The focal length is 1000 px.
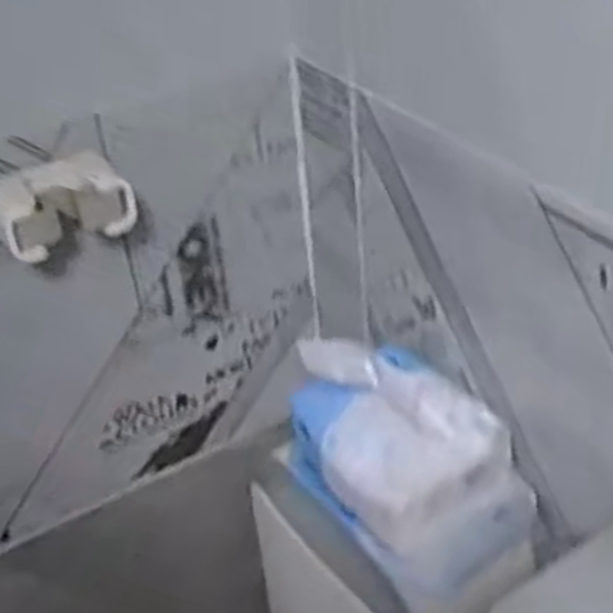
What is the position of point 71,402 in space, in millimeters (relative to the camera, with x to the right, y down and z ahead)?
(-167, 69, 724)

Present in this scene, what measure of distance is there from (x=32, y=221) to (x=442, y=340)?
26.3 cm

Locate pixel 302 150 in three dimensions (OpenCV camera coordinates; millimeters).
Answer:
(-3, -111, 717)

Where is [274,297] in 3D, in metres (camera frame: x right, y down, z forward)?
(-0.024, -0.006, 0.767)

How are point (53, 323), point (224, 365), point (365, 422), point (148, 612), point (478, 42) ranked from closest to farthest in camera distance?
point (478, 42) < point (365, 422) < point (53, 323) < point (224, 365) < point (148, 612)

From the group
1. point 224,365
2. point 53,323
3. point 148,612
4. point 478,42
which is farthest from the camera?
point 148,612

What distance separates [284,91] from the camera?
2.270 feet

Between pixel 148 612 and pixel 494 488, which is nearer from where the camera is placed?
pixel 494 488

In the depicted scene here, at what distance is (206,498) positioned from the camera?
33.27 inches

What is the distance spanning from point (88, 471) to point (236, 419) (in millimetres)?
125

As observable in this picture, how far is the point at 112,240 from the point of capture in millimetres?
657

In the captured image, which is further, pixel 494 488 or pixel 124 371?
pixel 124 371

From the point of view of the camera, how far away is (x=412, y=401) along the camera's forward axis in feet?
1.870

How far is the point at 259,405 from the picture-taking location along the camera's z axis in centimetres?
81.3

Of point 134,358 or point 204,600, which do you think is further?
point 204,600

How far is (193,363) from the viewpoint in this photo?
0.765m

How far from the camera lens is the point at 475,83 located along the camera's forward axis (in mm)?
552

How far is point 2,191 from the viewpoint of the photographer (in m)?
0.617

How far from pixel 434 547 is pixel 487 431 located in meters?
0.077

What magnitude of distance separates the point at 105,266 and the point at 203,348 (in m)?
0.115

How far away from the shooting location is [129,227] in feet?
2.116

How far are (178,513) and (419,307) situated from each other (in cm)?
30.6

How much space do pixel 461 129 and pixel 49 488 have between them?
1.326 ft
